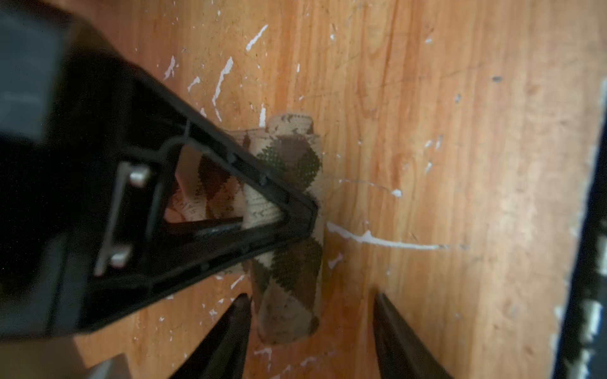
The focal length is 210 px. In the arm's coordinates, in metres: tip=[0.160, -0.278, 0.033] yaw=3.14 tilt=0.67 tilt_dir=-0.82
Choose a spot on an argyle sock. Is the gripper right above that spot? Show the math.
Argyle sock: at (289, 278)
Going straight down, the gripper lands at: (308, 303)
Error right in the image ≈ -0.007 m
Error up in the image ≈ 0.012 m
Image right, in the arm's axes = (cos(yaw), sin(yaw)) = (cos(3.14), sin(3.14)) = (-1.000, 0.002)
Image up, in the arm's axes = (-sin(yaw), cos(yaw)) = (-0.002, -1.000)
Move = error right · image right + error up · image up = -0.007 · (-1.000, 0.002) + 0.012 · (-0.002, -1.000) = (0.007, -0.012) m
Goal = tip + move = (0.160, -0.278) + (0.007, -0.012) = (0.167, -0.290) m
Distance to move = √(0.007² + (-0.012)²) = 0.014 m
Lined up (within 0.02 m)? 0.014 < 0.02, so yes
